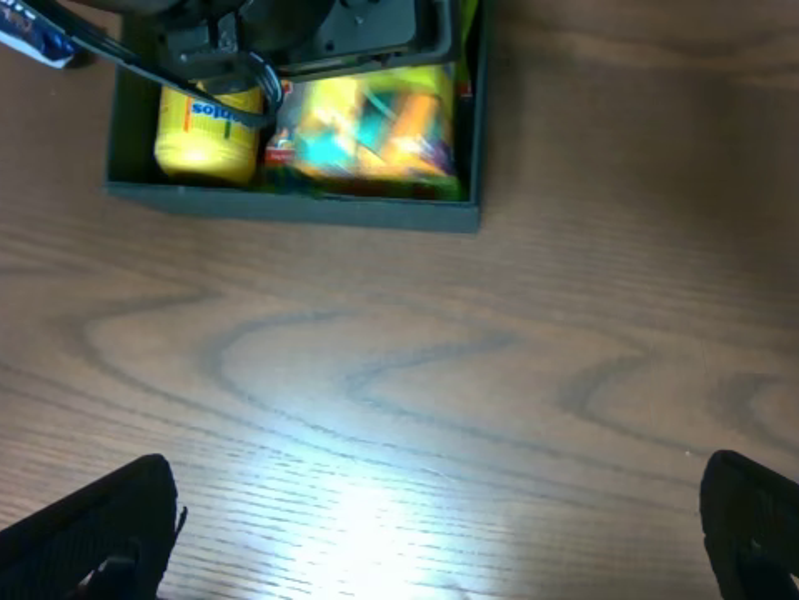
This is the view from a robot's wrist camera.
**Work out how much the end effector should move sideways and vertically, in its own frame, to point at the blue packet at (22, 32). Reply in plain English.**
Aligning the claw with the blue packet at (22, 32) in the gripper frame takes 0.268 metres to the left and 0.084 metres up.

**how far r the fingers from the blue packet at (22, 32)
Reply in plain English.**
The blue packet at (22, 32) is located 0.422 metres from the end effector's fingertips.

